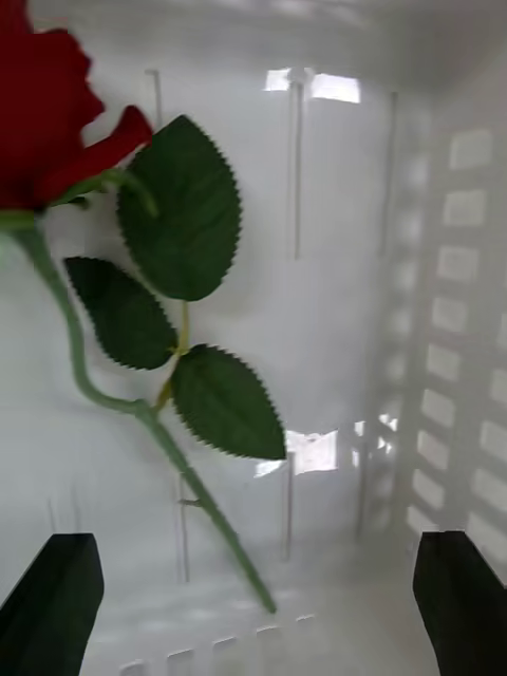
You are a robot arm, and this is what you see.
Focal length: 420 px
| point column 226, row 29 range from camera | 163 mm |
| distance camera to point column 270, row 276 | 196 mm |
| closer: point column 112, row 284 or point column 350, row 622 | point column 112, row 284 |
| point column 166, row 539 camera distance | 218 mm |
| est. distance point column 102, row 514 to point column 487, row 420 | 189 mm |
| point column 102, row 514 camera depth | 205 mm |
| point column 487, row 420 z distance from camera | 188 mm |
